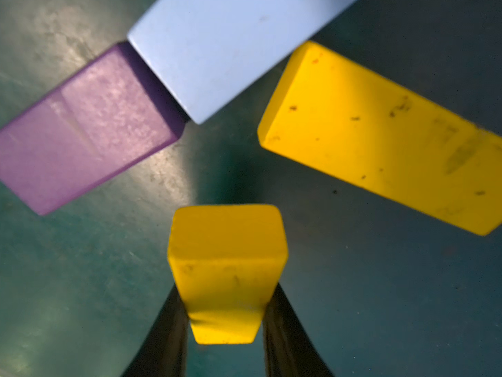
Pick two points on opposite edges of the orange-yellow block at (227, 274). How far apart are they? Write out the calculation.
Actual span ≈ 3.2 cm
Edges: (173, 276), (280, 273)
Apparent span = √((280 − 173)² + (276 − 273)²) = 107 px
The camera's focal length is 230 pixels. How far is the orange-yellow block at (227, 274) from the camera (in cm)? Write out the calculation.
Distance = focal length × actual span / apparent span = 230 × 3.2 / 107 = 6.9 cm
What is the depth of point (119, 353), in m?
0.15
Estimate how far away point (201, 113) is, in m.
0.07
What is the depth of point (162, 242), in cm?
10.9
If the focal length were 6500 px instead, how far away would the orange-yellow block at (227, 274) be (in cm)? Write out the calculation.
Distance = focal length × actual span / apparent span = 6500 × 3.2 / 107 = 194.4 cm
